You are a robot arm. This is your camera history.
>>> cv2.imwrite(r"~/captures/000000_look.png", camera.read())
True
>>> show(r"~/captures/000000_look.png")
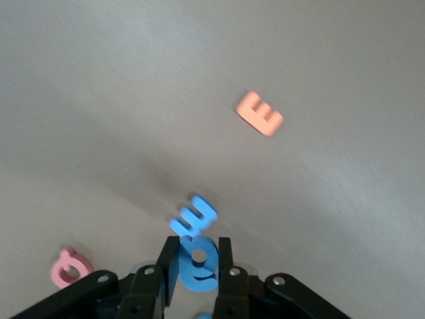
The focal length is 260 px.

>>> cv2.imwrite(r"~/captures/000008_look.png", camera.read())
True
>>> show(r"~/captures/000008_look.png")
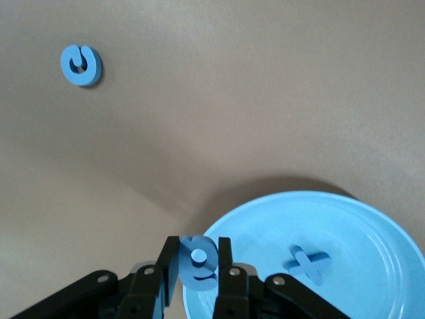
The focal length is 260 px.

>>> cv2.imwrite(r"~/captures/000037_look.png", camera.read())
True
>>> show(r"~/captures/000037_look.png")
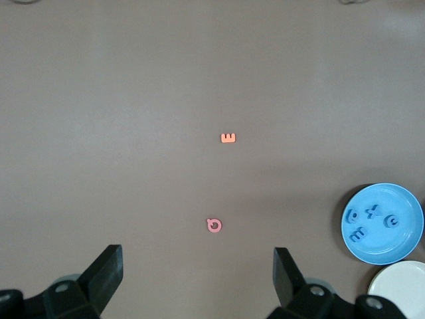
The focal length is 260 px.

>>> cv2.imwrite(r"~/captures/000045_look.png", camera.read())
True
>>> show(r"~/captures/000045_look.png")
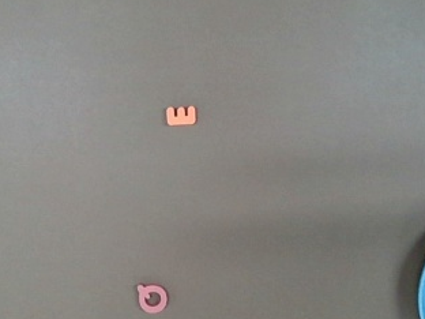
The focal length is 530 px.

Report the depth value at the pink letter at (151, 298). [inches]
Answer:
Approx. 23.9 inches.
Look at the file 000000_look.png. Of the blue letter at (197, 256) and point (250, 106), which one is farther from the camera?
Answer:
Point (250, 106).
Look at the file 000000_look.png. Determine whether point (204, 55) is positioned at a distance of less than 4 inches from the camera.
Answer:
Nope.
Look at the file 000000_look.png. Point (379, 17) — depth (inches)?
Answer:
Approx. 7.7 inches.
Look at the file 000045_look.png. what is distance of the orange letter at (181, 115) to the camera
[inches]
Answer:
Approx. 23.4 inches.
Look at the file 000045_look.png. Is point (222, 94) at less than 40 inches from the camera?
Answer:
Yep.
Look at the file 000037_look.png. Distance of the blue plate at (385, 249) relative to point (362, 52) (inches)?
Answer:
Approx. 19.0 inches.
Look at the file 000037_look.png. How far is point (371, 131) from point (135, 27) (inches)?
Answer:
Approx. 24.1 inches.
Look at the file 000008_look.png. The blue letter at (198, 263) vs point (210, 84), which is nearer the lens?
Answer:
The blue letter at (198, 263).
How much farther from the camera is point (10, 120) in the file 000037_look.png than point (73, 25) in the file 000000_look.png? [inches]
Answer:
16.1 inches.
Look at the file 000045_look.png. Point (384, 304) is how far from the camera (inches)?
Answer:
Approx. 25.5 inches.
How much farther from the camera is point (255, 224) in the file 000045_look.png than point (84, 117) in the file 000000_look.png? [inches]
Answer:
16.3 inches.
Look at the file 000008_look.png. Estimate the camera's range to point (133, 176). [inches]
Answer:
Approx. 9.2 inches.
